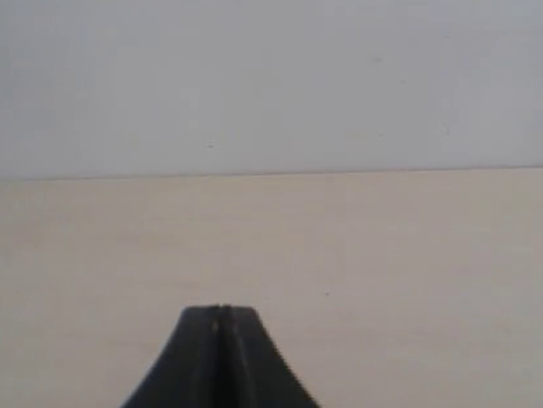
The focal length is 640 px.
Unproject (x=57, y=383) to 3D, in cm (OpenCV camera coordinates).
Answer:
(-13.8, 11.6, 41.0)

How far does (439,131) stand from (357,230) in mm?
183

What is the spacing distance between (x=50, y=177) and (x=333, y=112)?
0.32m

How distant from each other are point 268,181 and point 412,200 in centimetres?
14.8

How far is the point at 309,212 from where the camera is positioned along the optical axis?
612mm

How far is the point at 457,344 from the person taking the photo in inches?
17.39

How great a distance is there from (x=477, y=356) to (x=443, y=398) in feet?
0.16

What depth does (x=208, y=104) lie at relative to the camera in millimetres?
667

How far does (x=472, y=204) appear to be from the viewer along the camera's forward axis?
0.62 m

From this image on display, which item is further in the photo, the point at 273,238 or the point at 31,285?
the point at 273,238

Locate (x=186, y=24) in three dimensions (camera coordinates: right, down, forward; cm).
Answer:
(-8.4, -17.8, 62.4)

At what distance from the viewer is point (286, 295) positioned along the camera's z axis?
19.42 inches

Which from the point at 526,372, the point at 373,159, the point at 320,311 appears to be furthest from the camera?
the point at 373,159

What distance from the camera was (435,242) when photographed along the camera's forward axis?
55.9cm

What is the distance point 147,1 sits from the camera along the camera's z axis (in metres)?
0.61

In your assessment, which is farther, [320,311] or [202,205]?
[202,205]

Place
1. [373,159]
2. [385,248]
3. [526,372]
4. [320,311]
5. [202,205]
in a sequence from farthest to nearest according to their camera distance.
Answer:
1. [373,159]
2. [202,205]
3. [385,248]
4. [320,311]
5. [526,372]

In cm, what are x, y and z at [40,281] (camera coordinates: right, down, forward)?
(-18.9, 6.4, 51.6)

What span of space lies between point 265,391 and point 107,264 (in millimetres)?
471

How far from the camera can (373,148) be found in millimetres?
701

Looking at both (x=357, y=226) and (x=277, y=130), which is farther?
(x=277, y=130)

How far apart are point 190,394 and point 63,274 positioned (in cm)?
46.8

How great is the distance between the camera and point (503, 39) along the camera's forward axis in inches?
25.57
